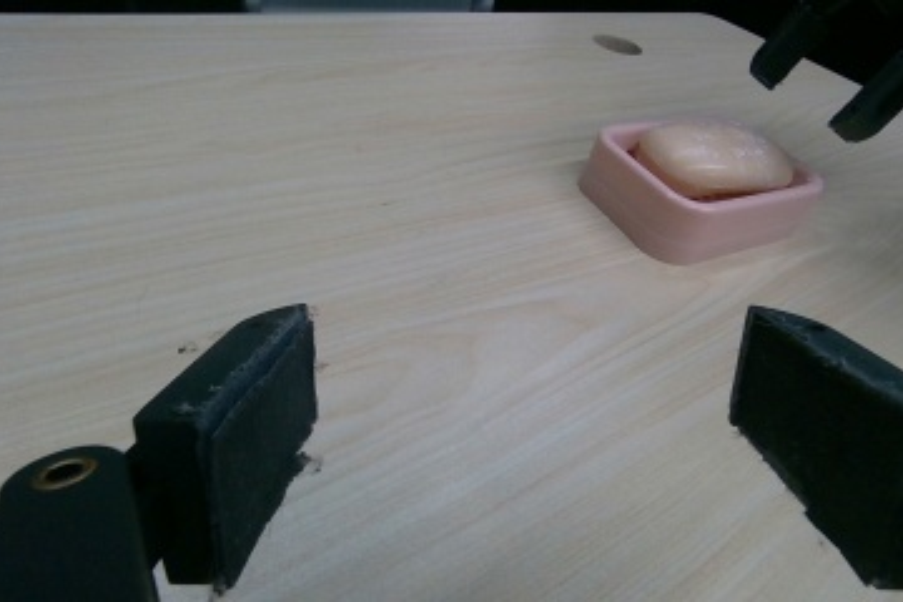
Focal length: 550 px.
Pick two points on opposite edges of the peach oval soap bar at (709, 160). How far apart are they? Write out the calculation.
True size ≈ 8.5 cm
Edge pixels: (640, 160), (788, 160)
Size in pixels = 788 - 640 = 148 px
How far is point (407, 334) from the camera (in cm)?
21.7
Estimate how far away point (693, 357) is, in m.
0.24
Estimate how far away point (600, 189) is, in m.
0.30
